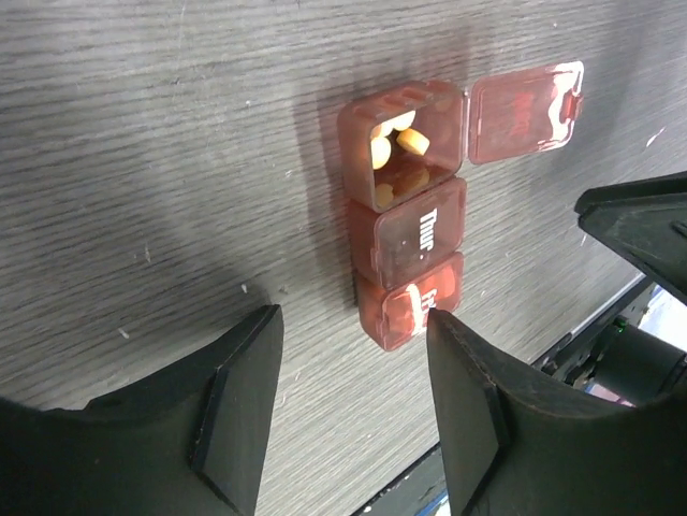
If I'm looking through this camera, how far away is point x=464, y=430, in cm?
~9.3 cm
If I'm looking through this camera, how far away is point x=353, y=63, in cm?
~13.1 cm
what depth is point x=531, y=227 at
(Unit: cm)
~24.6 cm
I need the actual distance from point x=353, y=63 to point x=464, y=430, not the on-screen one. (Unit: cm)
~10.0 cm
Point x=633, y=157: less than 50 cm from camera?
yes
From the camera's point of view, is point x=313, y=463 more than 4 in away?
yes
